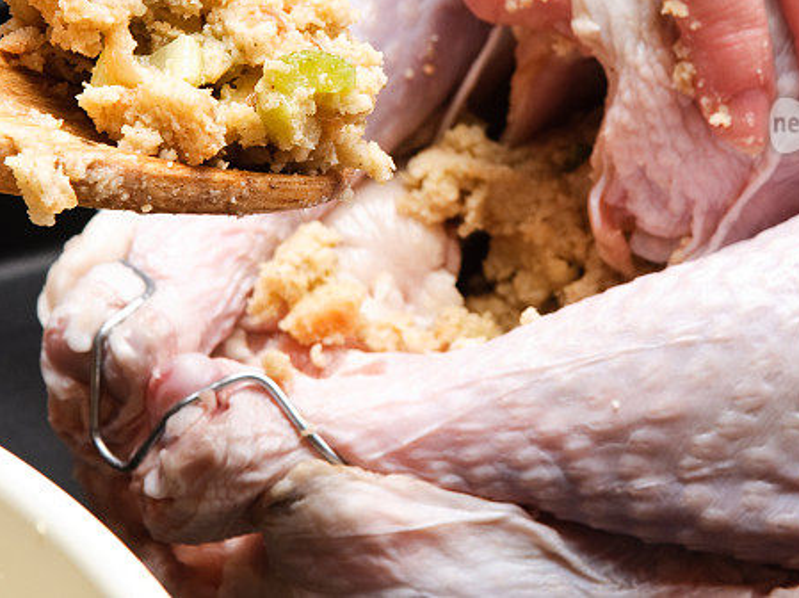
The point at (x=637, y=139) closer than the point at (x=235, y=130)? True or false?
False

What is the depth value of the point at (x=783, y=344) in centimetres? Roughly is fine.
40 cm

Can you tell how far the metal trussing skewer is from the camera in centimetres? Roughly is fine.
42 cm

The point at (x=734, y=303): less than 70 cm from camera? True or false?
True

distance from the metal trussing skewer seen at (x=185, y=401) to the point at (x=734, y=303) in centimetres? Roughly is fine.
11 cm

